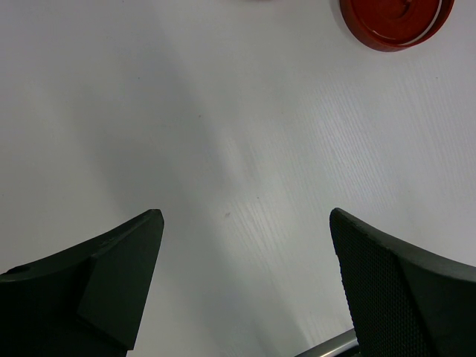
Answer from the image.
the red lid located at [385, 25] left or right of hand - right
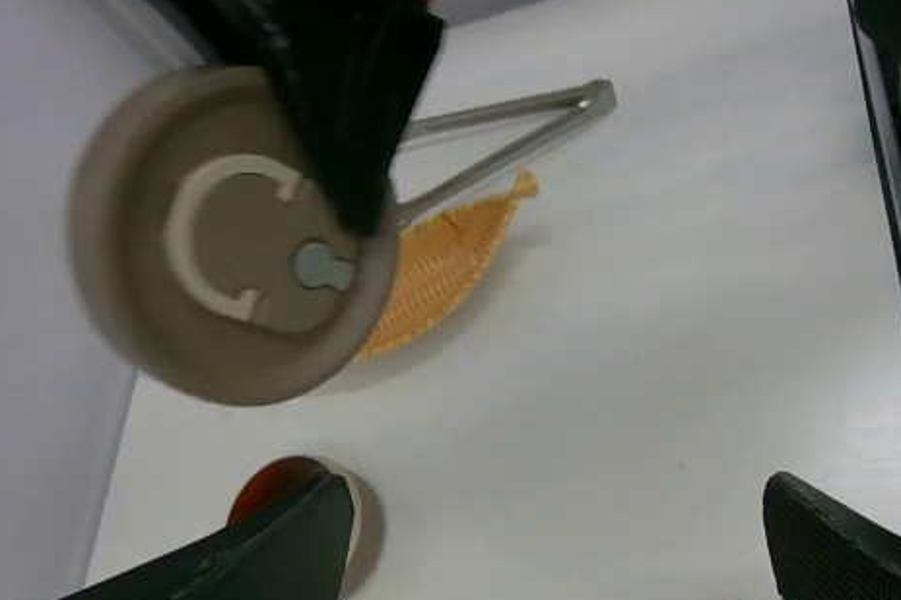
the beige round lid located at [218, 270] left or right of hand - left
